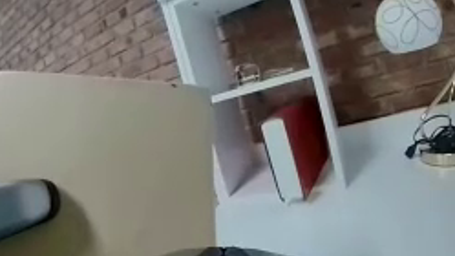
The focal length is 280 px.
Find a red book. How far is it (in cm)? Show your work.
Pixel: (295, 136)
Edge pixels: (287, 105), (307, 196)
Size in the image = √((307 - 287)² + (196 - 105)²) = 93 px
True size ≈ 18.5 cm
Depth = focal length · true size / size in the image = 280 · 18.5 / 93 = 55.7 cm
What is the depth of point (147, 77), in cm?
106.8
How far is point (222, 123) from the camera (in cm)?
71.3
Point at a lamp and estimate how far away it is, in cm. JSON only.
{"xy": [410, 22], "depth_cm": 44.7}
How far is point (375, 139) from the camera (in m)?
0.676
